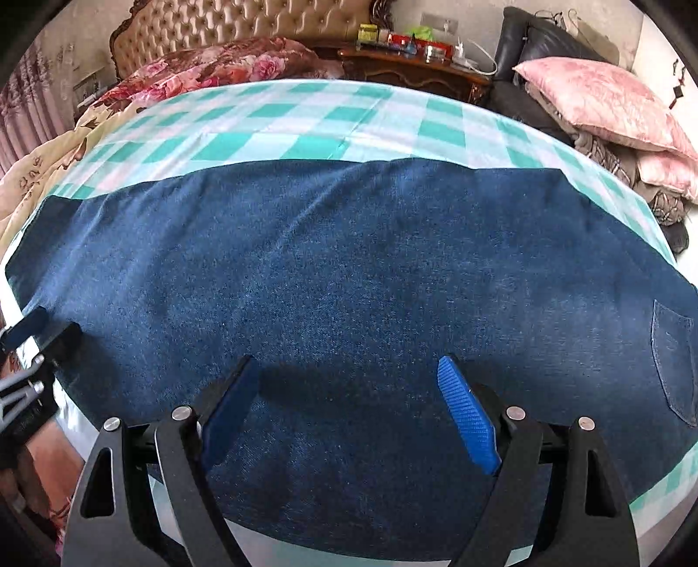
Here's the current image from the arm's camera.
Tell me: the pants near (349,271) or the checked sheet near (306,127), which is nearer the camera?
pants
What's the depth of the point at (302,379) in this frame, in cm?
11.2
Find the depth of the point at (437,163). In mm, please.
186
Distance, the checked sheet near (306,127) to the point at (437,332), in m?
0.259
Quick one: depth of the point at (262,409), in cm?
10.3
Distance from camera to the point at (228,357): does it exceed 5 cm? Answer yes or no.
yes
